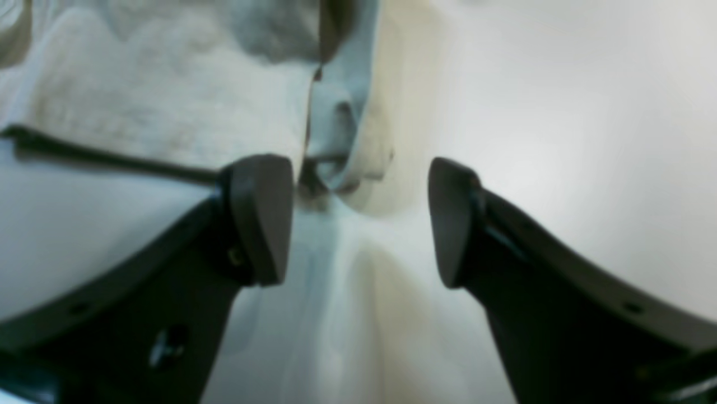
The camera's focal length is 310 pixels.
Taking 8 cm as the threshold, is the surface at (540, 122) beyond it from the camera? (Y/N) Y.
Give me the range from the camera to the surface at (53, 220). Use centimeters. 14.3 cm.
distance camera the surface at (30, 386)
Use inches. 1.5 in.
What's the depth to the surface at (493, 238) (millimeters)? 75 mm.
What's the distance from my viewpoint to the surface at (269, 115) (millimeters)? 150 mm.
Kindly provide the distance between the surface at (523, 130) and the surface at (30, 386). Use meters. 0.202 m.
